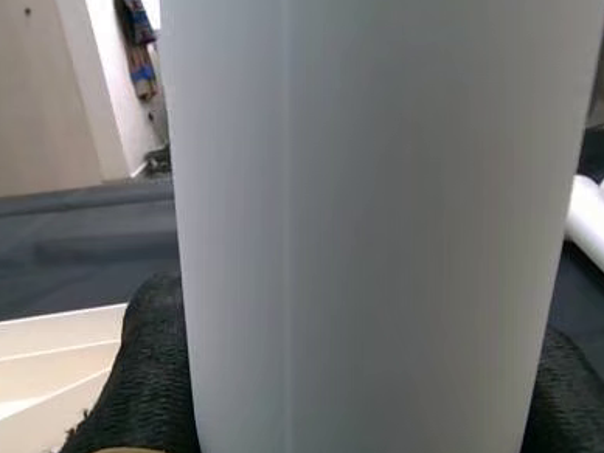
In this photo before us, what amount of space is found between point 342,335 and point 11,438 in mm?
330

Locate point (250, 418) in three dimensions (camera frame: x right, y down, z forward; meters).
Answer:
(-0.005, 0.017, 0.055)

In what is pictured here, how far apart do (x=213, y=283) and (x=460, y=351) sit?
2.3 centimetres

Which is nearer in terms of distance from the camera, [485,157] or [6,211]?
[485,157]

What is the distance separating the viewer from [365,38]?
53 millimetres

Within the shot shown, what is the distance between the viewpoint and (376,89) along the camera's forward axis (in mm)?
54

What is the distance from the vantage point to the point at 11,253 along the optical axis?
0.665 meters

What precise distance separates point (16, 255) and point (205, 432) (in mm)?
668

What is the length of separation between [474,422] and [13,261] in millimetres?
677

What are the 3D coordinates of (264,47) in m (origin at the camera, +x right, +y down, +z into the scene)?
(-0.003, -0.015, 0.056)

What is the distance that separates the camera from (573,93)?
6.1 centimetres

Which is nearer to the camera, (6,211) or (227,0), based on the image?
(227,0)

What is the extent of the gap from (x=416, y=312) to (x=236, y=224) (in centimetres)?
1.8

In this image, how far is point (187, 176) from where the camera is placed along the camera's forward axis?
0.063m

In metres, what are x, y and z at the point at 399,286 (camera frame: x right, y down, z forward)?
(0.009, 0.005, 0.056)

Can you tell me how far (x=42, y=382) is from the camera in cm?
38.7

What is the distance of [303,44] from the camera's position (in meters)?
0.054

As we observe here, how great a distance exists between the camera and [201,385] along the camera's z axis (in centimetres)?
5.9

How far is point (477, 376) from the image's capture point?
0.183 ft
